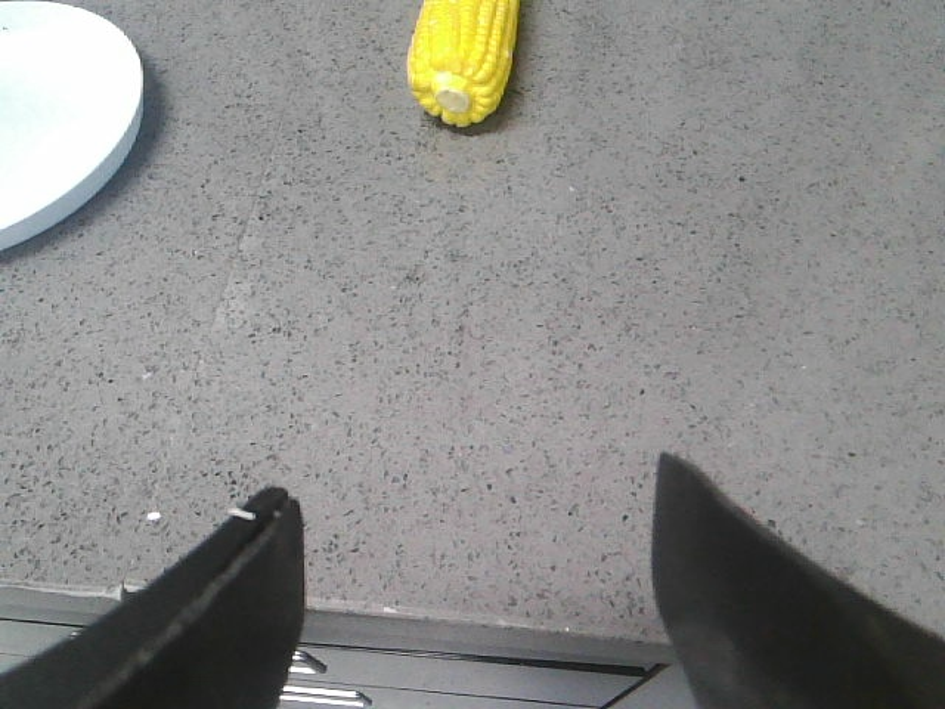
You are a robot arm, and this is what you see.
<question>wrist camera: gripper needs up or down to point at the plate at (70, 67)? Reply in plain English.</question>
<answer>Up, in its own frame.</answer>
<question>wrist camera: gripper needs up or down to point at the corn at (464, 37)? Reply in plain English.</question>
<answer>Up, in its own frame.</answer>
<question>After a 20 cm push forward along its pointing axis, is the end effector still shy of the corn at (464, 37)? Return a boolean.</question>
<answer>True</answer>
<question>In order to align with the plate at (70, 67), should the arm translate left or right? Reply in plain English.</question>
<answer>Should be left.</answer>
